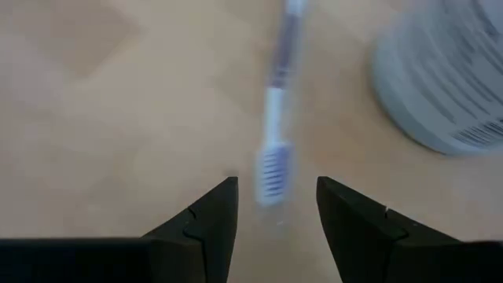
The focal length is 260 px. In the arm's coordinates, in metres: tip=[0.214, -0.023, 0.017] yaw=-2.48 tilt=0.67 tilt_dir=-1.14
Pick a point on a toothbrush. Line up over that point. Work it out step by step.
Toothbrush: at (275, 154)
Where the gripper would land: (261, 193)
Error right in the picture ≈ 0.008 m
Error up in the picture ≈ 0.023 m
Picture right, in the arm's axes = (cos(yaw), sin(yaw)) = (cos(-2.48), sin(-2.48)) = (-0.789, -0.614)
Picture up, in the arm's axes = (-sin(yaw), cos(yaw)) = (0.614, -0.789)
Move = error right × picture right + error up × picture up = 0.008 × (-0.789, -0.614) + 0.023 × (0.614, -0.789) = (0.008, -0.023) m
New position = tip + move = (0.214, -0.023) + (0.008, -0.023) = (0.222, -0.046) m
Distance to move = √(0.008² + (-0.023)²) = 0.024 m
Lined up before moving (within 0.02 m)? 0.024 ≥ 0.02, so no
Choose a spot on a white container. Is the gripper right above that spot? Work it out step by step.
White container: at (437, 66)
Where the gripper would land: (261, 193)
Error right in the picture ≈ 0.077 m
Error up in the picture ≈ 0.058 m
Picture right, in the arm's axes = (cos(yaw), sin(yaw)) = (cos(-2.48), sin(-2.48)) = (-0.789, -0.614)
Picture up, in the arm's axes = (-sin(yaw), cos(yaw)) = (0.614, -0.789)
Move = error right × picture right + error up × picture up = 0.077 × (-0.789, -0.614) + 0.058 × (0.614, -0.789) = (-0.025, -0.093) m
New position = tip + move = (0.214, -0.023) + (-0.025, -0.093) = (0.189, -0.116) m
Distance to move = √((-0.025)² + (-0.093)²) = 0.096 m
Lined up (within 0.02 m)? 0.096 ≥ 0.02, so no
